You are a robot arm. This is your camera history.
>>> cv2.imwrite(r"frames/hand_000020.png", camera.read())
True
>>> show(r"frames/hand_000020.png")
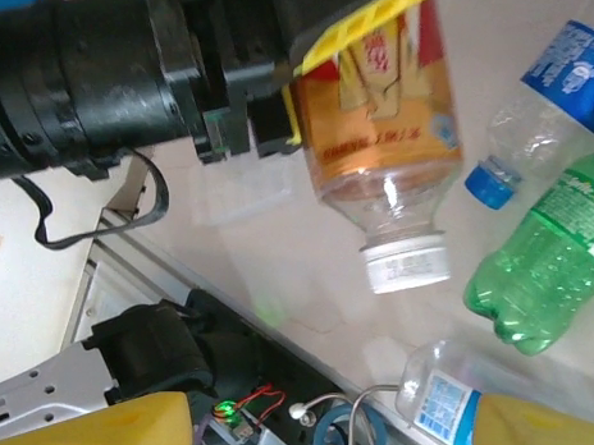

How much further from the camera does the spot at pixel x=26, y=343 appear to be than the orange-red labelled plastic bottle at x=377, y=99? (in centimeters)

Something like 48.7 centimeters.

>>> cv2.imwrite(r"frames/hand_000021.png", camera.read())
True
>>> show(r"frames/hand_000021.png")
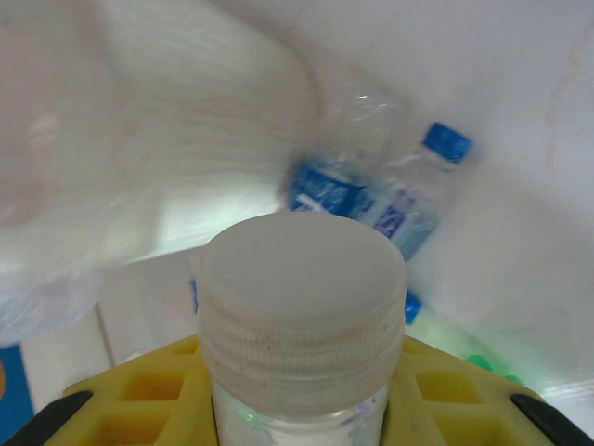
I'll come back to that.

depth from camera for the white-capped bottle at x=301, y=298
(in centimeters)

Approximately 6.0 centimeters.

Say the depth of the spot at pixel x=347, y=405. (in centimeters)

The camera is 6.2 centimeters from the spot at pixel x=347, y=405.

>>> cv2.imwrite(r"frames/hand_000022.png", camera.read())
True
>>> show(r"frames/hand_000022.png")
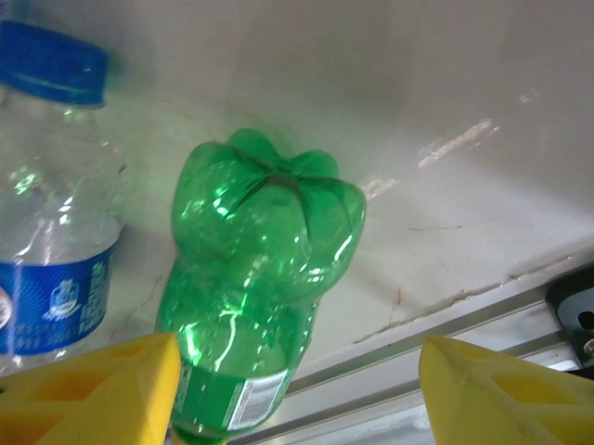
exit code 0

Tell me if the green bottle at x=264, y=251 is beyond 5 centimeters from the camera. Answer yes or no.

yes

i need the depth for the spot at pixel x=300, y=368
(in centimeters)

It's 20.4 centimeters away.

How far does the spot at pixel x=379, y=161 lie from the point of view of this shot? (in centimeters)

It's about 14.3 centimeters away.

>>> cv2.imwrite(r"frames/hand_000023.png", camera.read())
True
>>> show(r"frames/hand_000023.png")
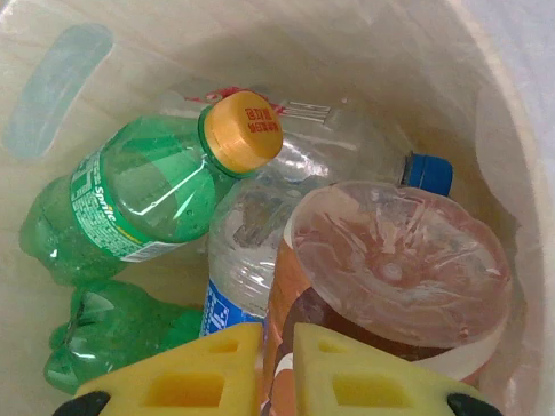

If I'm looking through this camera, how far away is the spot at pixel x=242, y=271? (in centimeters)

Roughly 18.0 centimeters from the viewpoint.

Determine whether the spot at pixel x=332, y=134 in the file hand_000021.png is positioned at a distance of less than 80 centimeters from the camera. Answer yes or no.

yes

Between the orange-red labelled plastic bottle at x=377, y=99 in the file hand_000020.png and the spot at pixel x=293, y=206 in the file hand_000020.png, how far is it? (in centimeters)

Best guess: 29.7 centimeters.

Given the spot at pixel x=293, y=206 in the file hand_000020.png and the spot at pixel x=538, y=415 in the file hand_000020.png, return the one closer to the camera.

The spot at pixel x=538, y=415 in the file hand_000020.png, it seems.

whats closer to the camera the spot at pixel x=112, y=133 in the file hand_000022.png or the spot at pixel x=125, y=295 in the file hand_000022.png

The spot at pixel x=112, y=133 in the file hand_000022.png is in front.

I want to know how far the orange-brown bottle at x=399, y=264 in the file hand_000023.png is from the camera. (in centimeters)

Roughly 10.9 centimeters.

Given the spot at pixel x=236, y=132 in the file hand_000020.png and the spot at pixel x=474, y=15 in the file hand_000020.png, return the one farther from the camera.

The spot at pixel x=474, y=15 in the file hand_000020.png is farther.

